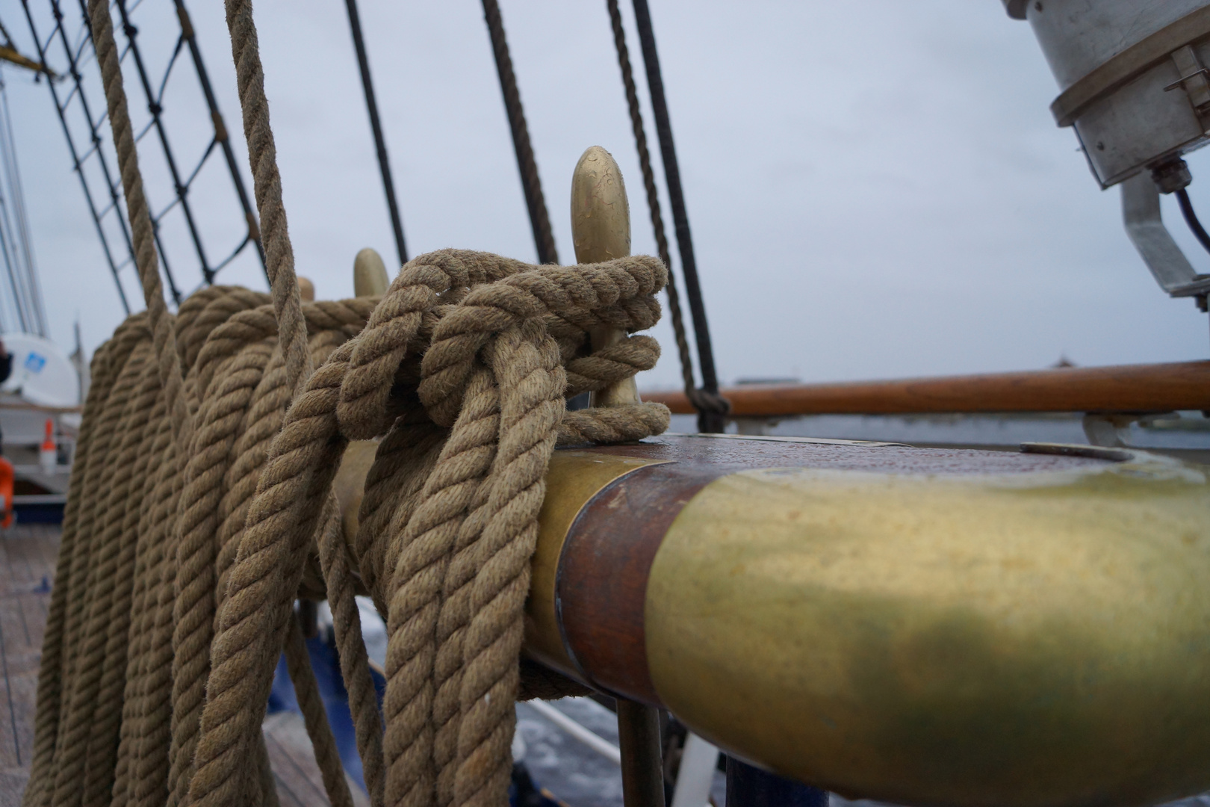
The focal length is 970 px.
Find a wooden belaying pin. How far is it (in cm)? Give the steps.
Location: (603, 242)
Edges: (595, 146), (615, 404)
Span in pixels = √((615 − 595)² + (404 − 146)²) = 259 px
Real span ≈ 17.5 cm
Distance = focal length × real span / span in pixels = 970 × 17.5 / 259 = 65.5 cm
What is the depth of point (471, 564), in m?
0.507
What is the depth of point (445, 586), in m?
0.515
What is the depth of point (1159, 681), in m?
0.363
